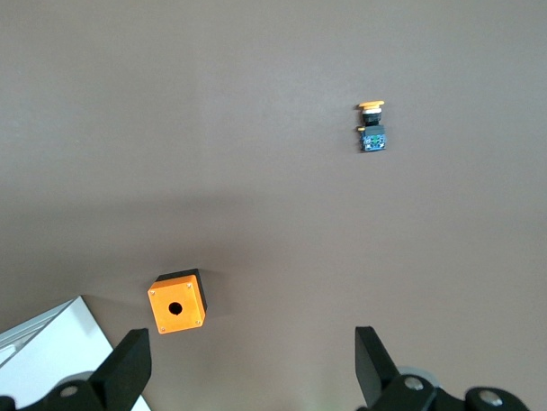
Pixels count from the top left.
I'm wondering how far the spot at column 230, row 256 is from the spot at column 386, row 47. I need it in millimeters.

425

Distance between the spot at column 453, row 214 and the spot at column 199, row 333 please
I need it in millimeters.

496

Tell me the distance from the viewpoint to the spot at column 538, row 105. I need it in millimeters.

574

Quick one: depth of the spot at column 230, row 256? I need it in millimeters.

600

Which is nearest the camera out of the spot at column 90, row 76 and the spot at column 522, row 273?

spot at column 90, row 76

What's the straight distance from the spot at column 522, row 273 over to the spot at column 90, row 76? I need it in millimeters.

812

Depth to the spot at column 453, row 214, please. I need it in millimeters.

602

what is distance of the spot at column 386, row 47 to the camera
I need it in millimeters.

549

